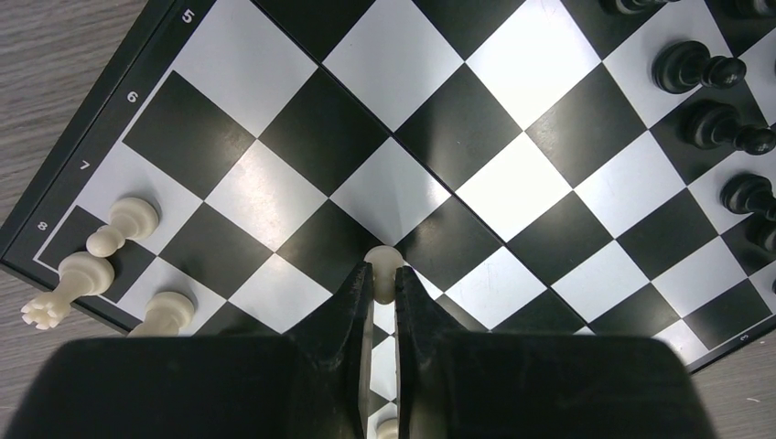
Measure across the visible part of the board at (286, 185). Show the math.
True size ~ 25.2 cm
Opposite edges: (30, 185), (722, 185)
Apparent size = 722 - 30 = 692 px
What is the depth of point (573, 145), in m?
0.138
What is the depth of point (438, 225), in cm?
15.1
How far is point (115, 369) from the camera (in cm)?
3.3
